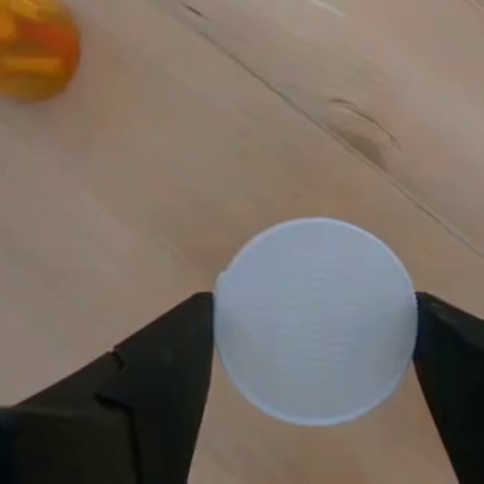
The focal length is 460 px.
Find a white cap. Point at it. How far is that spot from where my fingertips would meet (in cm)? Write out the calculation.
Where the fingertips would meet: pixel (317, 310), depth: about 10.9 cm
White cap: pixel (315, 312), depth: about 9.8 cm
Ahead = object depth - fingertip depth = 9.8 - 10.9 = -1.1 cm
Right of the fingertips: about -0.1 cm
Down from the fingertips: about -0.1 cm
Distance = sqrt(ahead^2 + right^2 + down^2) = sqrt((-1.1)^2 + (-0.1)^2 + (-0.1)^2) = 1.1 cm
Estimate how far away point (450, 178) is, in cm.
20.6
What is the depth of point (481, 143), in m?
0.20
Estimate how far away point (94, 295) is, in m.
0.17
